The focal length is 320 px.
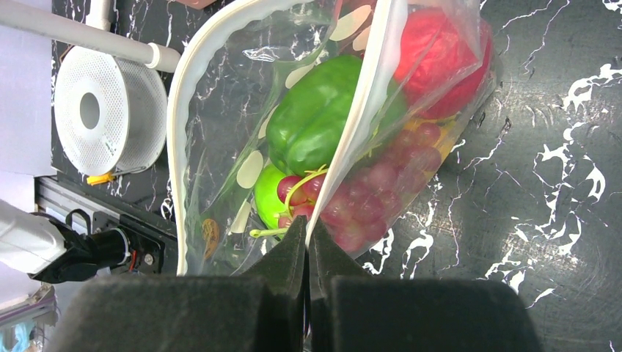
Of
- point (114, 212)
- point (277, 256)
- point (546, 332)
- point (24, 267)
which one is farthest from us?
point (114, 212)

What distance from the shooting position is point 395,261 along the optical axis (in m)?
0.346

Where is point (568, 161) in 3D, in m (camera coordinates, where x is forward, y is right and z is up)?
(0.267, 0.218, 0.015)

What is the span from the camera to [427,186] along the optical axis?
0.322 m

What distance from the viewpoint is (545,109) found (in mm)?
271

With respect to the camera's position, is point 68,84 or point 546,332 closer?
point 546,332

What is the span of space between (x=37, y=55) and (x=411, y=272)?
0.800 metres

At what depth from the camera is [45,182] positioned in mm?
703

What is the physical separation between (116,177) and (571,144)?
65.3cm

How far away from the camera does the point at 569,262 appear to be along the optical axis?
27.3 centimetres

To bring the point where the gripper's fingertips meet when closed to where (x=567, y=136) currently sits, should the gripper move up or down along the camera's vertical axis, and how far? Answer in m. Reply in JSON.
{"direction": "up", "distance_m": 0.056}

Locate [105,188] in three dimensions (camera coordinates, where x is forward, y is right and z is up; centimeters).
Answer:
(59.3, -38.7, -1.8)

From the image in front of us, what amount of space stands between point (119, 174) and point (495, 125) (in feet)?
1.832

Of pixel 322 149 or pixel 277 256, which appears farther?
pixel 322 149

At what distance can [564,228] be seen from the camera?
0.895 ft

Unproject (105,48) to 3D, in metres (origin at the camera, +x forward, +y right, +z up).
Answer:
(0.352, -0.231, 0.146)

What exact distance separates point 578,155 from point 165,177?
0.520m

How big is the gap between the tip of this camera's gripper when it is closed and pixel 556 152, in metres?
0.248

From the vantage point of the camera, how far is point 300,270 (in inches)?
3.39

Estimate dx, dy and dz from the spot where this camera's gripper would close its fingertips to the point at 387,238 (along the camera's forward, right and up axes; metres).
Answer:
(0.198, 0.085, -0.046)

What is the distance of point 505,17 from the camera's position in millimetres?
278

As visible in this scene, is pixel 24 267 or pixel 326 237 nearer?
pixel 326 237

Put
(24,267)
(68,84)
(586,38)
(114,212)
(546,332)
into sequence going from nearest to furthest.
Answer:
(586,38) < (546,332) < (24,267) < (68,84) < (114,212)

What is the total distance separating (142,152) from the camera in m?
0.487

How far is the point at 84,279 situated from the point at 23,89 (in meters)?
0.427

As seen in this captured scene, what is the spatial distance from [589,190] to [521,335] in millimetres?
313

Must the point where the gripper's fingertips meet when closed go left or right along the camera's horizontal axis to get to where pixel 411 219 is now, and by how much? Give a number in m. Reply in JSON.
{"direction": "right", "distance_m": 0.106}
